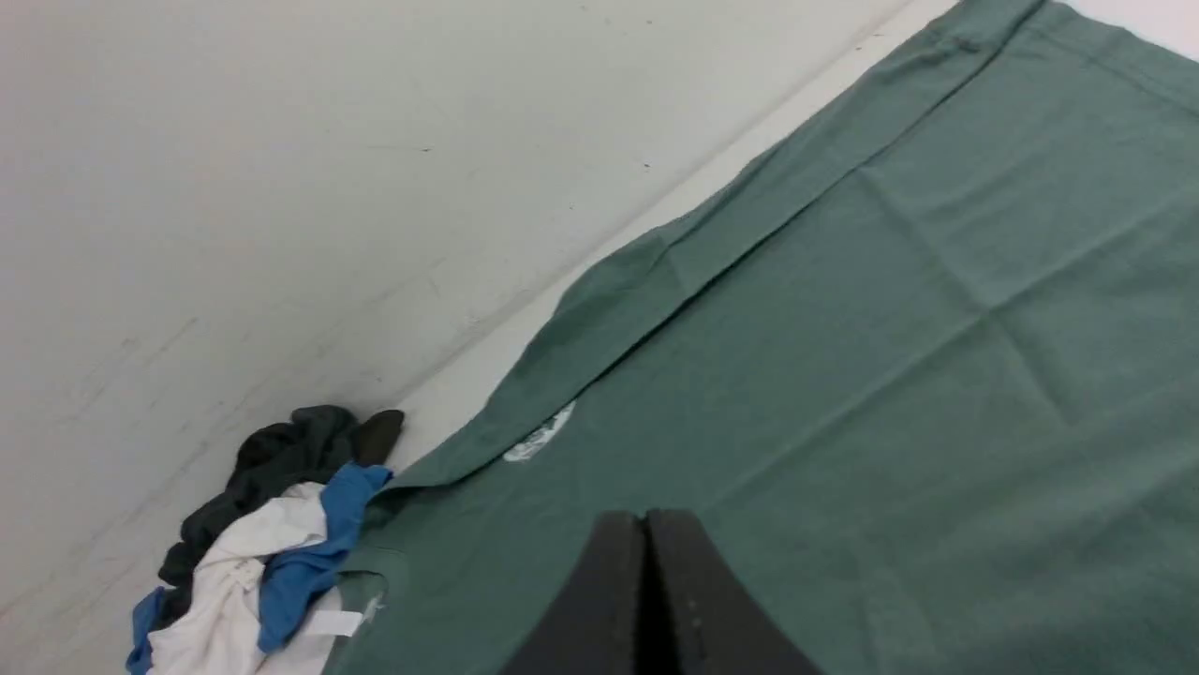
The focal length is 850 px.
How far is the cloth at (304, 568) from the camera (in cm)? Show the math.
True span ≈ 17.2 cm
Edge pixels: (260, 627), (381, 466)
Span in pixels = √((381 − 260)² + (627 − 466)²) = 201 px
Depth = focal length × true span ÷ span in pixels = 850 × 17.2 ÷ 201 = 72.7 cm
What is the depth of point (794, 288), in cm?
52.9
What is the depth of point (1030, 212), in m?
0.418
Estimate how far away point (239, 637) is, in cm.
70.9
